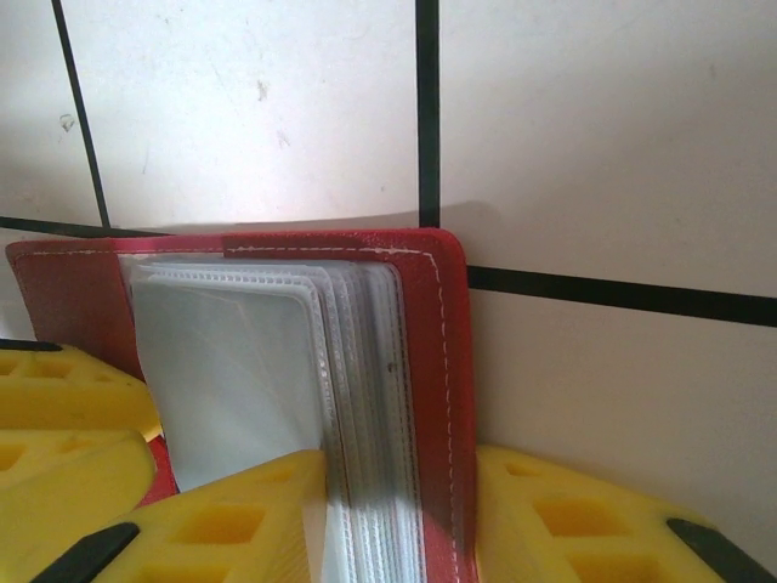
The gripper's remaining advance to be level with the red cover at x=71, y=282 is 62 mm.
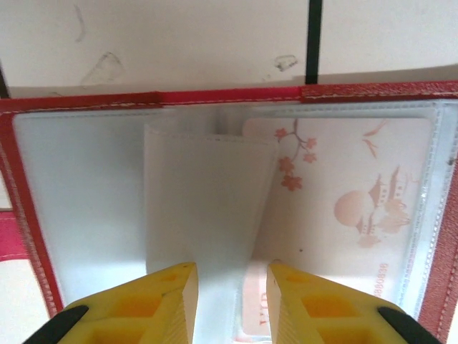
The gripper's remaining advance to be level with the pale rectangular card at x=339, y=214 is 11 mm.
